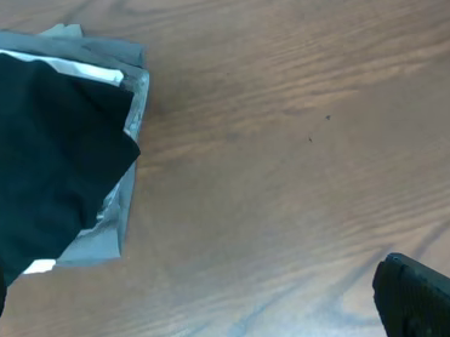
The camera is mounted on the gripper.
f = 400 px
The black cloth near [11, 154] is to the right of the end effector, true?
No
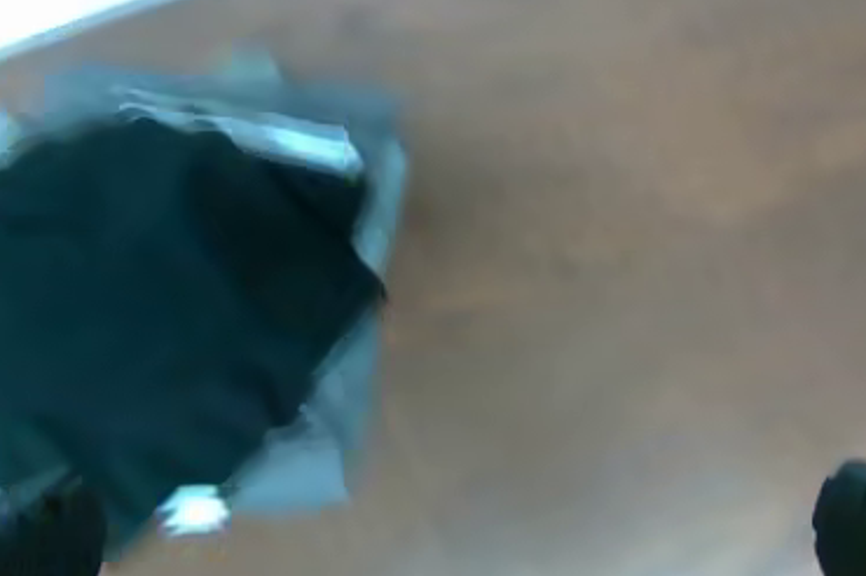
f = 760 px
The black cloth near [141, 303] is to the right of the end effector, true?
No
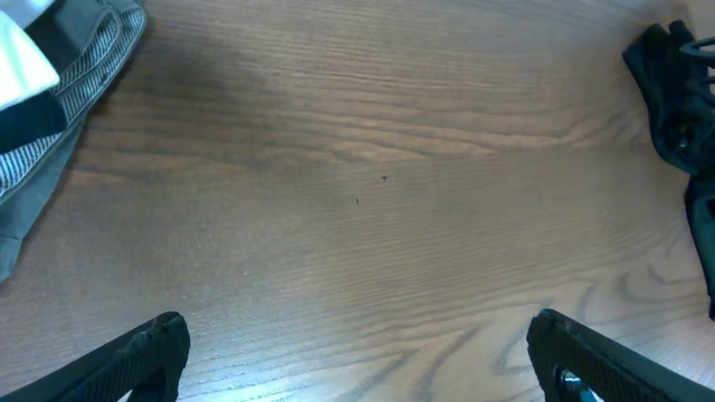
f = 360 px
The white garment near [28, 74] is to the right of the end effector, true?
No
